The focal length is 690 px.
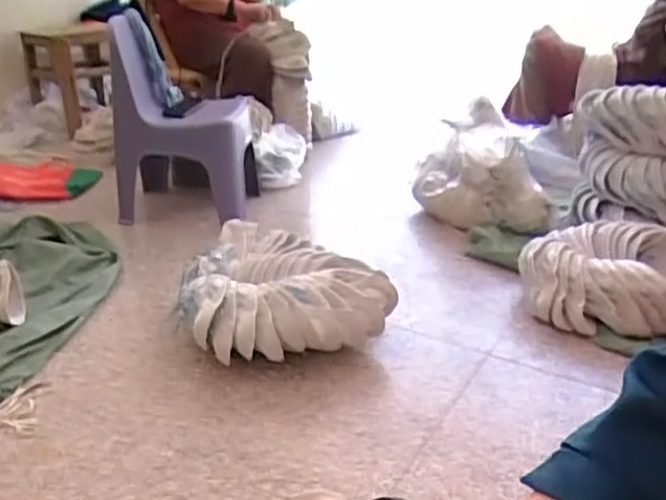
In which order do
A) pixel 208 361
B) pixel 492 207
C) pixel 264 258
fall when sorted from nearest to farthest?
pixel 208 361, pixel 264 258, pixel 492 207

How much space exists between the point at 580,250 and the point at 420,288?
1.321 ft

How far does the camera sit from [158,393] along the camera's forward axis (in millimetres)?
1363

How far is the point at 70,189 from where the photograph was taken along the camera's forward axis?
2.439m

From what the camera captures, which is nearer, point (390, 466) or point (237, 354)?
point (390, 466)

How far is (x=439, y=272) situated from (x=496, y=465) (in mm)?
778

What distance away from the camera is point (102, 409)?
1310mm

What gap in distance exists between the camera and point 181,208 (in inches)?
93.72

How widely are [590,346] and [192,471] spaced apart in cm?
95.5

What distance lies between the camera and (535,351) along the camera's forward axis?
61.30 inches

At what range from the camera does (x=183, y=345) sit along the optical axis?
1.499m

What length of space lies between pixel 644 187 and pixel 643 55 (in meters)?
0.941

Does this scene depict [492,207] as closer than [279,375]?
No

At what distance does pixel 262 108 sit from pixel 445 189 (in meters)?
0.908

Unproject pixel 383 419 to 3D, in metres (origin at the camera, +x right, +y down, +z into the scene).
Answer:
(0.097, 0.323, 1.291)

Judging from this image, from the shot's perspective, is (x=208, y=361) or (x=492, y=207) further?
(x=492, y=207)

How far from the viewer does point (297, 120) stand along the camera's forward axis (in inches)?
113.49

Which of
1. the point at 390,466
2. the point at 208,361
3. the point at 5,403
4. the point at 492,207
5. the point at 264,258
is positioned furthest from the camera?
the point at 492,207

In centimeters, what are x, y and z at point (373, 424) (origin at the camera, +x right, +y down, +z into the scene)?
(7.6, 32.8, 128.0)

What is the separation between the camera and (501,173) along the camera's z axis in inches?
80.98

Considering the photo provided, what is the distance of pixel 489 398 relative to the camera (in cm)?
136.2

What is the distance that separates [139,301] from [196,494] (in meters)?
0.710

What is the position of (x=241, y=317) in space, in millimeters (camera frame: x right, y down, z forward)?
(-187, 137, 1397)
